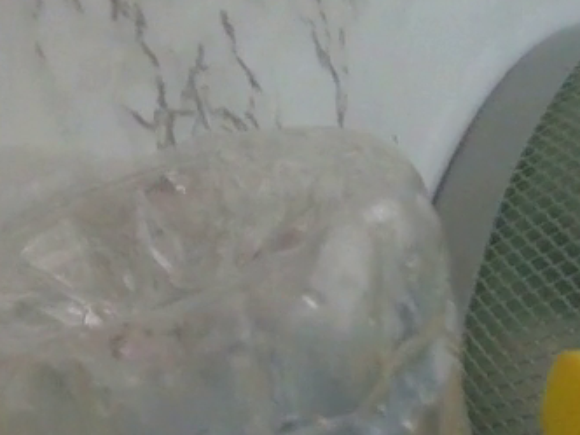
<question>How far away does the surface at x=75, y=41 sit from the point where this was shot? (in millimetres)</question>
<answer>100 millimetres</answer>
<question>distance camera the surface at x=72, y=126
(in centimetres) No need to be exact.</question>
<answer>10 centimetres</answer>
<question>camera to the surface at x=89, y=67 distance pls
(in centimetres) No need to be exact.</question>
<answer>10 centimetres</answer>
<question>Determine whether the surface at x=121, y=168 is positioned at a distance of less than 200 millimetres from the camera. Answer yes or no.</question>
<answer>Yes</answer>
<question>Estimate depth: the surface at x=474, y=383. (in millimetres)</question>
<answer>144 millimetres</answer>
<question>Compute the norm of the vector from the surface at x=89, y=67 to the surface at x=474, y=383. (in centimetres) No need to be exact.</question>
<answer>10 centimetres</answer>
